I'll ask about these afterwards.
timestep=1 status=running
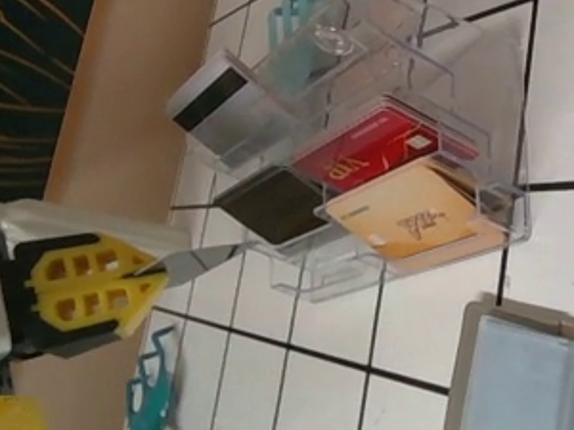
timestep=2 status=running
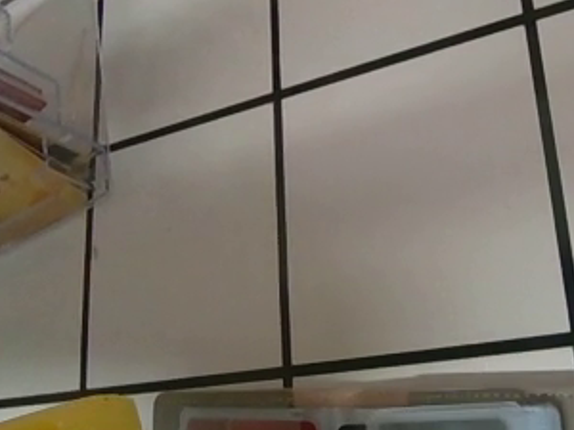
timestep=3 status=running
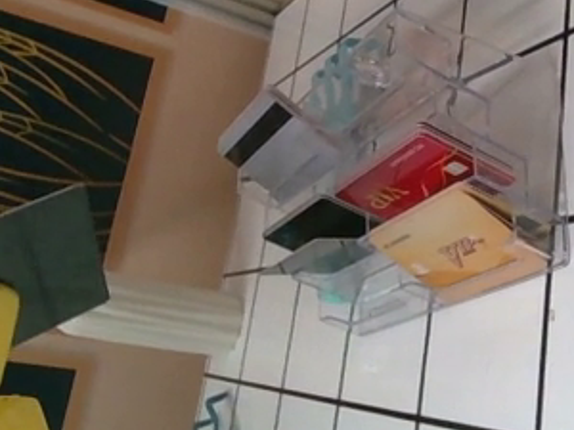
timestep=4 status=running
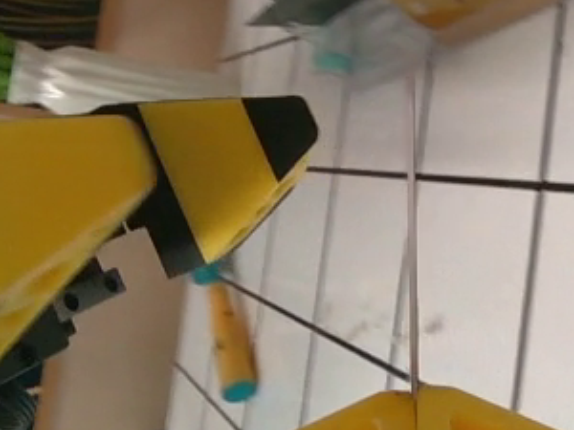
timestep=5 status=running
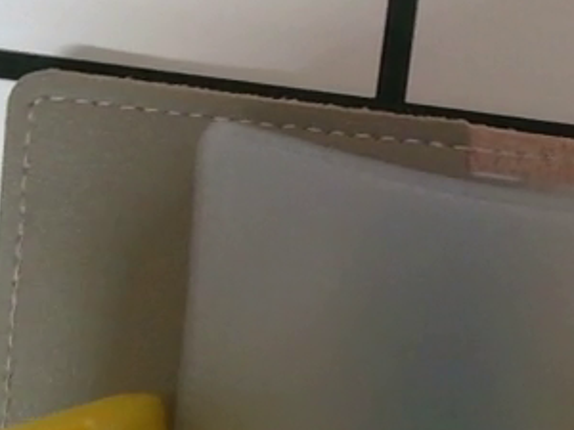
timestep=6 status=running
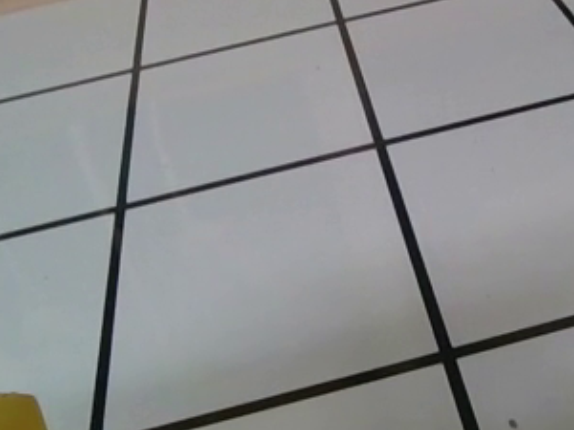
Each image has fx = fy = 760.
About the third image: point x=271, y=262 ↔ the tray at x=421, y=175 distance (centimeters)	34.9
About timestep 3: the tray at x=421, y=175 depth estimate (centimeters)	35.2
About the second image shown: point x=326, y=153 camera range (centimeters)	26.5
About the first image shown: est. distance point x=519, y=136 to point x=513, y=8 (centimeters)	7.4
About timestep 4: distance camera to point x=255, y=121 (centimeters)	23.3
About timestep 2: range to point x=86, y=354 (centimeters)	31.9
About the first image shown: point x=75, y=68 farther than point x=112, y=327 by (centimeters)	45.2
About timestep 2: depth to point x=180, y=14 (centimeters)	32.4
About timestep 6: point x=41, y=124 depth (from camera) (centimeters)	35.0
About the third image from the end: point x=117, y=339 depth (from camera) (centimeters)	82.0
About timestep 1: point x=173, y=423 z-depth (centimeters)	66.9
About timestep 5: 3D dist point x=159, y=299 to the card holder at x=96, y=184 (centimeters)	1.6
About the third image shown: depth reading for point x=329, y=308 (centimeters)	55.1
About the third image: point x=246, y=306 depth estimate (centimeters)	72.6
